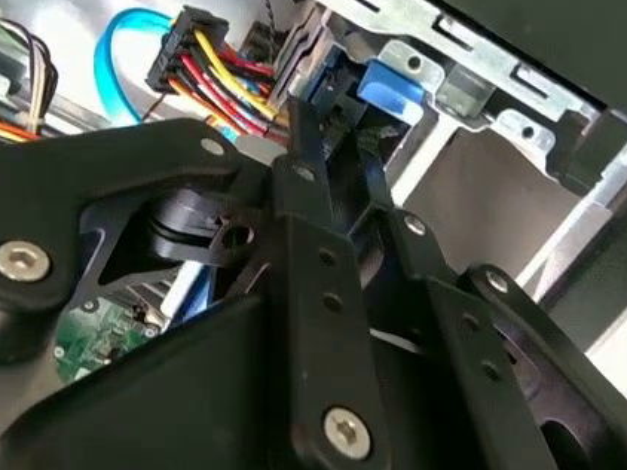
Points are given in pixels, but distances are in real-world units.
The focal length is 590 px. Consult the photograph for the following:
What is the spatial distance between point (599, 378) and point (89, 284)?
0.09 meters

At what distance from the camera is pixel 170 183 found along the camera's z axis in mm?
96

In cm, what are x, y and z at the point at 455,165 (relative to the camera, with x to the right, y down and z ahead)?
(6.7, -3.3, 28.2)

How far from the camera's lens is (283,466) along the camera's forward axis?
6.3 centimetres

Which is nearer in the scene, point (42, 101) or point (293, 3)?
point (42, 101)

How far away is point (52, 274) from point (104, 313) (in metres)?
0.29

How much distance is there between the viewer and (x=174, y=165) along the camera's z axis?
9.7cm

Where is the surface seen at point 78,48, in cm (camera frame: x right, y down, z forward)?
(-12.1, -9.6, 28.9)

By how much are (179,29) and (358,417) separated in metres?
0.12

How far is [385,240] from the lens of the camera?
0.394 ft

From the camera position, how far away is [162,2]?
279 millimetres

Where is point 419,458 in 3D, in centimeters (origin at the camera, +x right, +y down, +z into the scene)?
(1.3, 2.8, 7.6)

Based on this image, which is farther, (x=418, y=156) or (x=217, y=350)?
(x=418, y=156)

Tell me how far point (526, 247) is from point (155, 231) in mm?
114

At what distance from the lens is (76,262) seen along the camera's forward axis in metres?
0.07

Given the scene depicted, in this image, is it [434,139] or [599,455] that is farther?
[434,139]

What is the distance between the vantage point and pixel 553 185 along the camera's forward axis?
0.586ft

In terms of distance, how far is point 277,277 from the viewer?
0.291 ft

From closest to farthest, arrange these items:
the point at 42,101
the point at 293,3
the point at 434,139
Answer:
the point at 434,139
the point at 42,101
the point at 293,3

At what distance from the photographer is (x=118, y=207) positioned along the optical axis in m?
0.09

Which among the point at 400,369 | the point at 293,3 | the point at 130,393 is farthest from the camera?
the point at 293,3

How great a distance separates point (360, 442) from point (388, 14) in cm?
9.5
